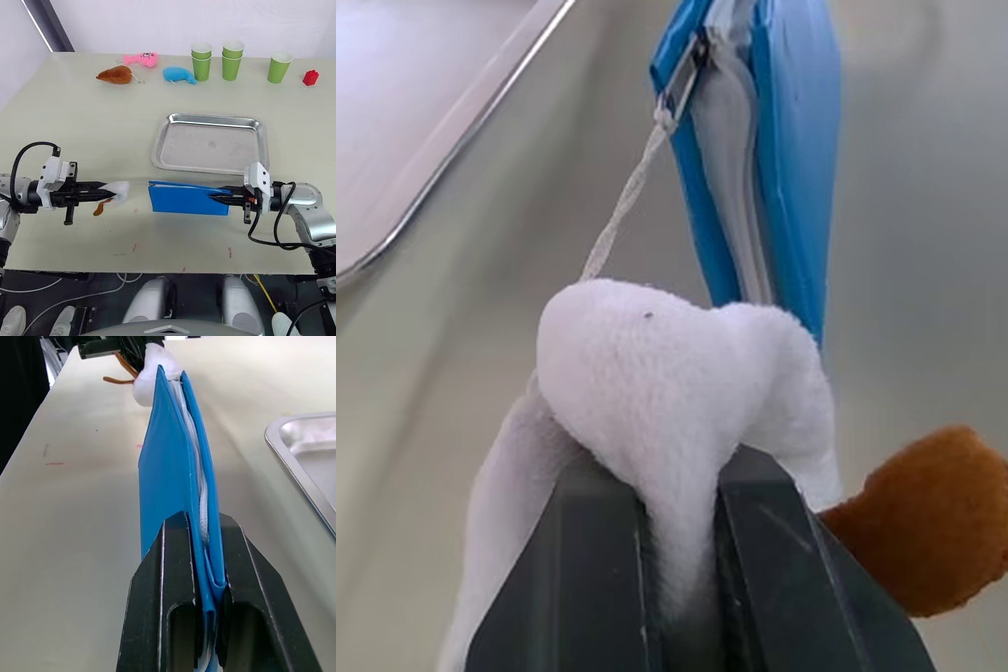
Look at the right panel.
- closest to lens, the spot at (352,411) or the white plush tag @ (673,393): The white plush tag @ (673,393)
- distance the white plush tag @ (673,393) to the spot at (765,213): 3.0 in
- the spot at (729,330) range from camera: 3.5 in
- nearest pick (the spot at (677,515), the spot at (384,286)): The spot at (677,515)
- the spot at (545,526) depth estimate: 2.8 in
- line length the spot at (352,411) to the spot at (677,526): 5.2 in
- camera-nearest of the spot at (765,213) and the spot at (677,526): The spot at (677,526)
